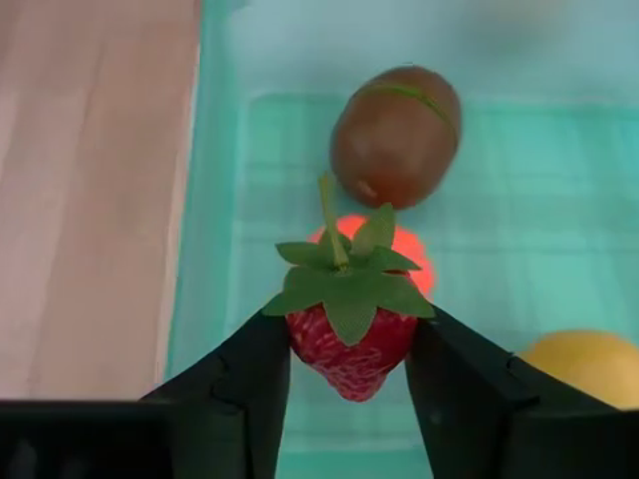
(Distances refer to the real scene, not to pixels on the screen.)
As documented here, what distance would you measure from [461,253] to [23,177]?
20.7cm

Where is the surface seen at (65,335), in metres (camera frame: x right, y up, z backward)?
(-0.104, -0.040, -0.173)

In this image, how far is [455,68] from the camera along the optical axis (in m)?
0.221

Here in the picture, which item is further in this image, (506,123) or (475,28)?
(506,123)

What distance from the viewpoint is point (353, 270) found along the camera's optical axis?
0.315 ft

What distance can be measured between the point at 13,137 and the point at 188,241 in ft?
0.350

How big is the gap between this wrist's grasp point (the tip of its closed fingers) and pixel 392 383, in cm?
7.9

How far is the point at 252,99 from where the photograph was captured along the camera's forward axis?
220 mm

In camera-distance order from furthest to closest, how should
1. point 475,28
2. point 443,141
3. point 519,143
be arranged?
point 519,143, point 475,28, point 443,141

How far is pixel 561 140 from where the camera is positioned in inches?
9.03

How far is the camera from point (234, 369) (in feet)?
0.223

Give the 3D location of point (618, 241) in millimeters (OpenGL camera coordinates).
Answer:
(144, -1, -209)

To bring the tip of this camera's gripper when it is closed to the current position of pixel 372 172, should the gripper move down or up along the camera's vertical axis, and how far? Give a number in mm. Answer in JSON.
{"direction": "up", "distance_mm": 47}

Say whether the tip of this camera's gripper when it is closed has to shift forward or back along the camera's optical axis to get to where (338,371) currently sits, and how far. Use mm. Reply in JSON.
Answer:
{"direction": "back", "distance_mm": 18}

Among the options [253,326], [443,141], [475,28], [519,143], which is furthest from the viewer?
[519,143]

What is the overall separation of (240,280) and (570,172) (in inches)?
6.87

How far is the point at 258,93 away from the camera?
221mm

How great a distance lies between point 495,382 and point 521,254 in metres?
0.155

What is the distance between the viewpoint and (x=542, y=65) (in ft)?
0.730

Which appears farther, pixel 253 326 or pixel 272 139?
pixel 272 139

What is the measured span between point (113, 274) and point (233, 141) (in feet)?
0.267

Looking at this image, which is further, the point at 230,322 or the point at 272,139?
the point at 272,139

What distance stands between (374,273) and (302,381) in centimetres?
9.3

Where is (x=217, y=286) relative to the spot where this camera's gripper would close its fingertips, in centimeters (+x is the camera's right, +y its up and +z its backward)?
(-5.1, 0.0, -7.2)

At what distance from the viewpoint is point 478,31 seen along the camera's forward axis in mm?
204

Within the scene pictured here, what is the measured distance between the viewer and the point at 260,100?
0.221 meters

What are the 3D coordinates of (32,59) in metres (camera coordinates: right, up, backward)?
(-0.151, 0.095, -0.222)
